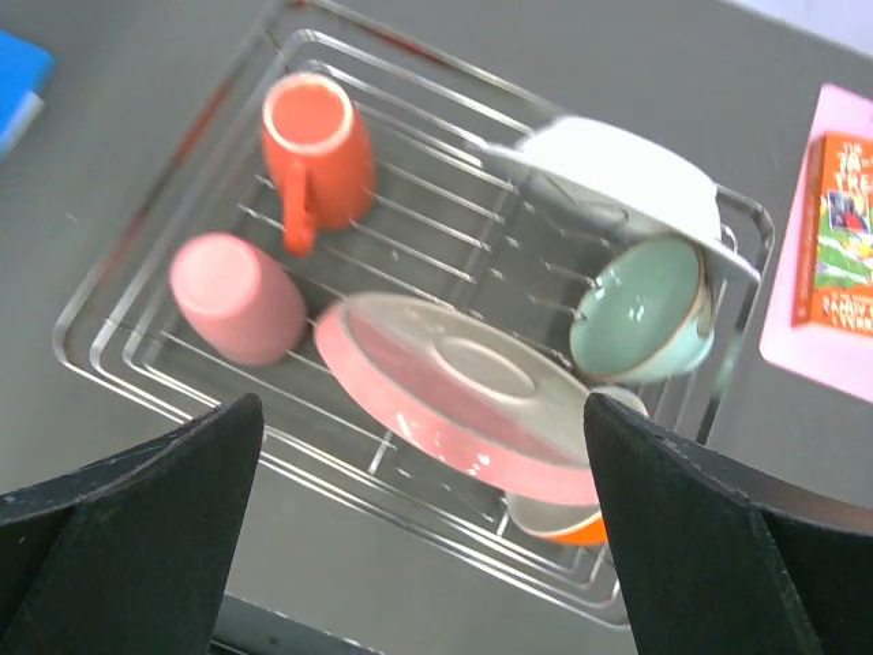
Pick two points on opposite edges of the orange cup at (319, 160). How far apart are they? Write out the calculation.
Physical span ≈ 12.0 cm
Edges: (299, 72), (335, 228)
Apparent span = √((335 − 299)² + (228 − 72)²) = 160 px
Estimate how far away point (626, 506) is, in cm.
11.8
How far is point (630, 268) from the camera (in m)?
0.41
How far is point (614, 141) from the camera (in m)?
0.30
